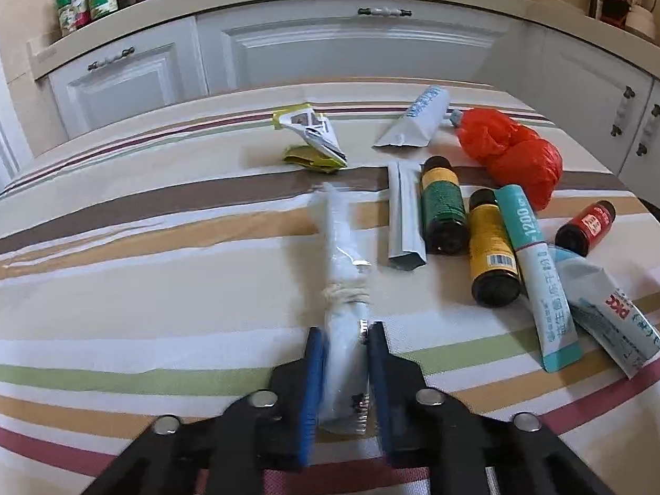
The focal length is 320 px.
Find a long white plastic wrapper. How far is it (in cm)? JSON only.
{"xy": [344, 403], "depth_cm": 10.1}
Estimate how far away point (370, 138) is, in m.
0.251
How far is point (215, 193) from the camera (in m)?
0.200
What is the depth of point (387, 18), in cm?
55.5
